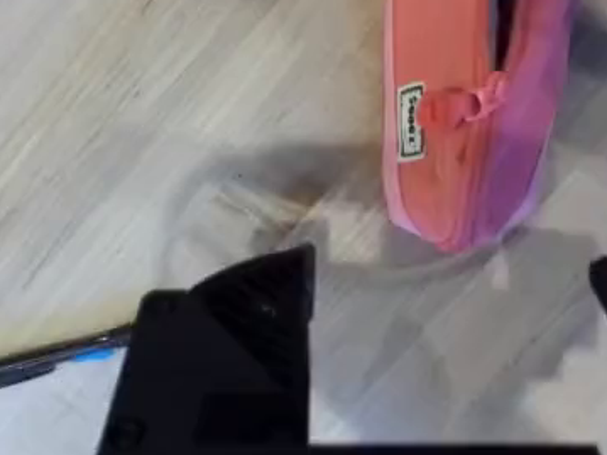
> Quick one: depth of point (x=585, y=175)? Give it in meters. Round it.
0.33 m
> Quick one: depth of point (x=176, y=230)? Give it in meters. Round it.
0.35 m
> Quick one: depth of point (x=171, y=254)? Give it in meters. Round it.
0.35 m
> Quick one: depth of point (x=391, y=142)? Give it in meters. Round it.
0.31 m
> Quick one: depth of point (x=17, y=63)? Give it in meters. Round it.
0.36 m
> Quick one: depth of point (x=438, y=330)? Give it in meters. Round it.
0.34 m
